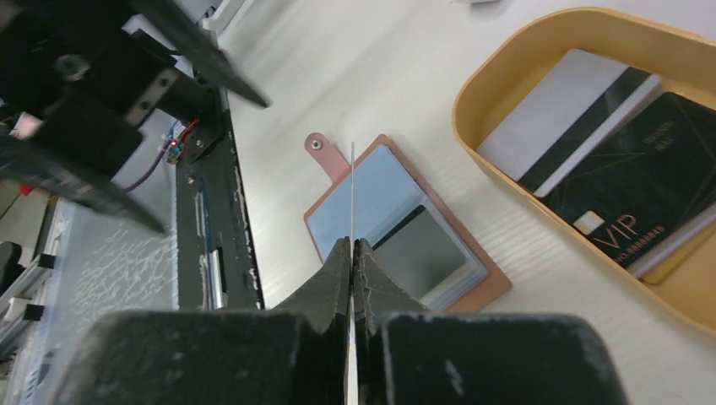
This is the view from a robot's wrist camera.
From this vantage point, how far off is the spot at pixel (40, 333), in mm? 602 mm
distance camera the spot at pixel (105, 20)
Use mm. 203 mm
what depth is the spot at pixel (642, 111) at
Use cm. 18.7 cm
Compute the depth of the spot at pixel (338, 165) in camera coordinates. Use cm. 32.9 cm
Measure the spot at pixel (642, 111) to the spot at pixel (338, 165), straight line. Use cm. 21.7 cm
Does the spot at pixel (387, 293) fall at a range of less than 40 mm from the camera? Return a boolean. false
